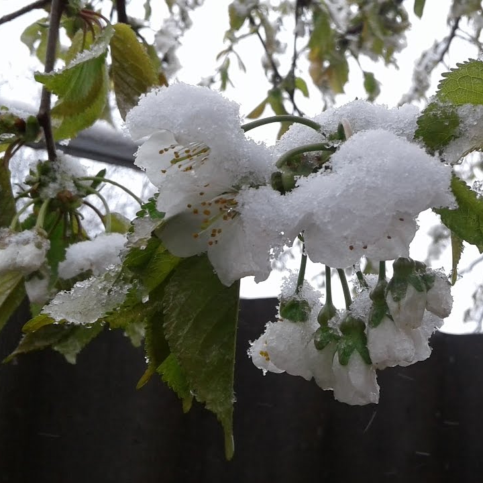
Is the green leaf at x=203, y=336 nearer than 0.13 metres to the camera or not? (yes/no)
No.
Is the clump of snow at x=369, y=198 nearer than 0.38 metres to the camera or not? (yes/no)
Yes.
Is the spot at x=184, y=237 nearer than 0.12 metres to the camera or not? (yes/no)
No.
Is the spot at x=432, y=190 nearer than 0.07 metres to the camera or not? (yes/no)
No.
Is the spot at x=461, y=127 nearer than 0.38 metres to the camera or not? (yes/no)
Yes.
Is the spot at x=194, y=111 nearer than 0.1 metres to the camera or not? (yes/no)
No.
